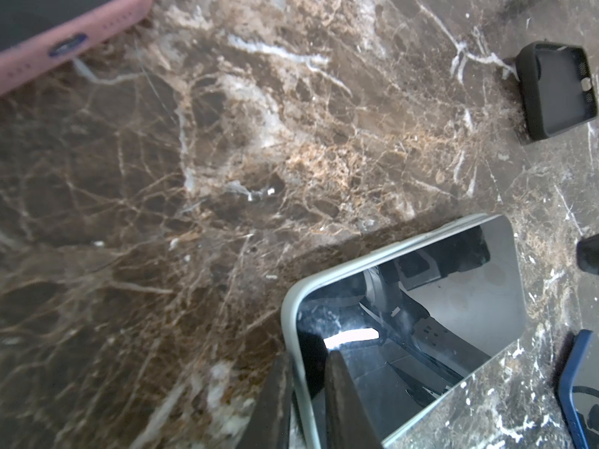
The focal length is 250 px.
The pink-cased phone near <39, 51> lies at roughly 70 millimeters from the camera.
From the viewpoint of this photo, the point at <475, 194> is 167 millimeters away.
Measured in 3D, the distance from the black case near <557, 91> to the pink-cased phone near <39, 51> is 363 millimeters.
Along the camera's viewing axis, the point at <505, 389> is 166 millimeters out.
